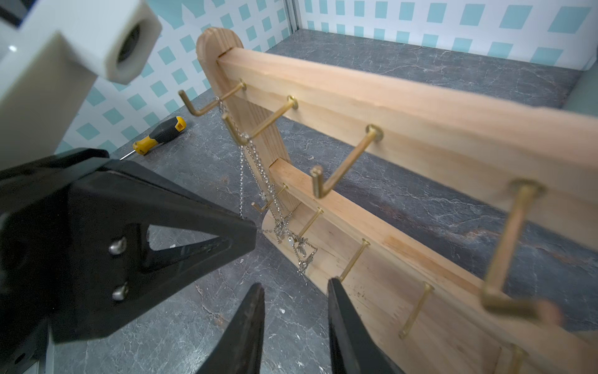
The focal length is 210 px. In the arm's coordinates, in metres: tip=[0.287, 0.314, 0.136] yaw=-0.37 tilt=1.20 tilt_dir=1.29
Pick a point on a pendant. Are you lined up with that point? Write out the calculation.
Pendant: at (301, 249)
Going straight down, the gripper lands at: (327, 339)
Gap right in the picture ~ -0.018 m
Gap up in the picture ~ 0.070 m
Picture right, in the arm's axes = (cos(yaw), sin(yaw)) = (cos(-0.37), sin(-0.37)) = (0.932, -0.362)
Picture up, in the arm's axes = (-sin(yaw), cos(yaw)) = (0.362, 0.932)
Move = gap right * picture right + gap up * picture up = -0.018 * (0.932, -0.362) + 0.070 * (0.362, 0.932) = (0.009, 0.072) m
Target = tip + move = (0.287, 0.314) + (0.009, 0.072) = (0.296, 0.386) m
Distance to move = sqrt(0.009**2 + 0.072**2) = 0.073 m
Lined up (within 0.02 m)? 0.073 >= 0.02, so no
